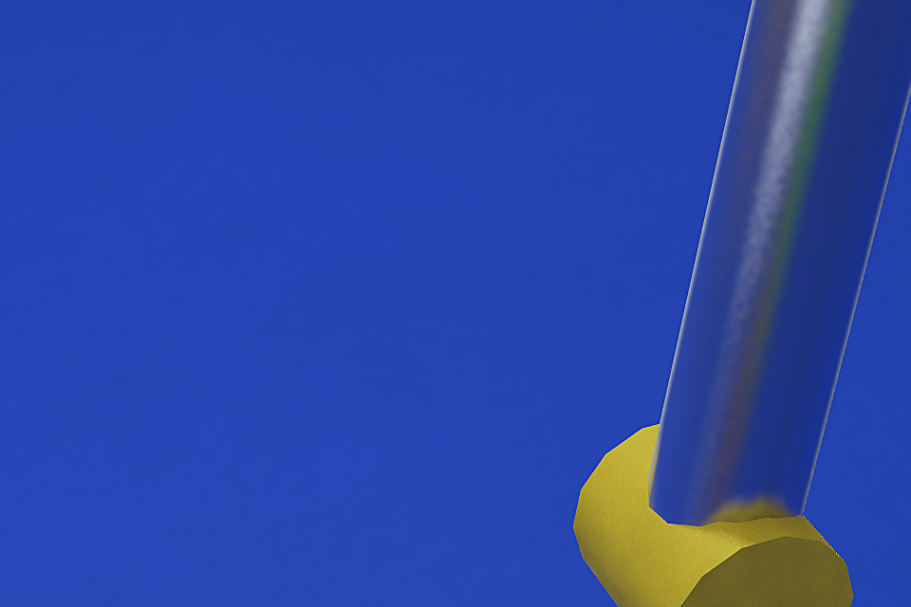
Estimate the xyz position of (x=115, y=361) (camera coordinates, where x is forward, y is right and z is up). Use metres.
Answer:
(1.025, -0.146, -0.025)

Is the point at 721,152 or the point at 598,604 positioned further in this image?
the point at 598,604

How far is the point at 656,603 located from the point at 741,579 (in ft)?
0.080

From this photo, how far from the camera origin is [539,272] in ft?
3.504

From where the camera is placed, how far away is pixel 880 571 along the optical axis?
87.4cm

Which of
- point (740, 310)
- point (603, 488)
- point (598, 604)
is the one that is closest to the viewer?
point (740, 310)

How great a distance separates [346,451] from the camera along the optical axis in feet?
3.144

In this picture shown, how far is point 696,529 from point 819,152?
0.378 ft

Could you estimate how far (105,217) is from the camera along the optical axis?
1134mm

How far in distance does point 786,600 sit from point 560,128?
560 mm

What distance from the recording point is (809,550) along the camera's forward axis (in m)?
0.645

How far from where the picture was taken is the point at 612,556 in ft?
2.200

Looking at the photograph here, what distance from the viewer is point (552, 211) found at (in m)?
1.114

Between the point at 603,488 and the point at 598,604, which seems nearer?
the point at 603,488

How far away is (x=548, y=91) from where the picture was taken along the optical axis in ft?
4.001

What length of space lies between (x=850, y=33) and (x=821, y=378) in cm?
10.0

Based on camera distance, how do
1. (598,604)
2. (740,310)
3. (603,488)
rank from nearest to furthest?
(740,310), (603,488), (598,604)

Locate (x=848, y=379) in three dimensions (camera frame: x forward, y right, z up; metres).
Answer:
(0.981, 0.162, -0.031)

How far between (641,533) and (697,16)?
667 millimetres

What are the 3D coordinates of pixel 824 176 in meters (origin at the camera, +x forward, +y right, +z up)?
(0.598, 0.093, 0.032)

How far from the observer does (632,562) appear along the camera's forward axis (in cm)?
66.0
